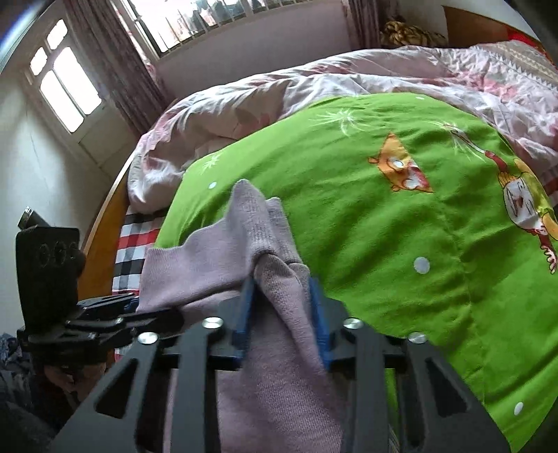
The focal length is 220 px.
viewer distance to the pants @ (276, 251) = 12.2 cm
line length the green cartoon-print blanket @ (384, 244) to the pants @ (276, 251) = 6.3 cm
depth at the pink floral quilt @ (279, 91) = 42.6 cm
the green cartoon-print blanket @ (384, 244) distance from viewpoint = 11.7 cm
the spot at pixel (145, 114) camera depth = 126.7 cm
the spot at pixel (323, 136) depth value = 19.0 cm
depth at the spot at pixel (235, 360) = 6.4 cm
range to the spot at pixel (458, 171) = 12.3 cm
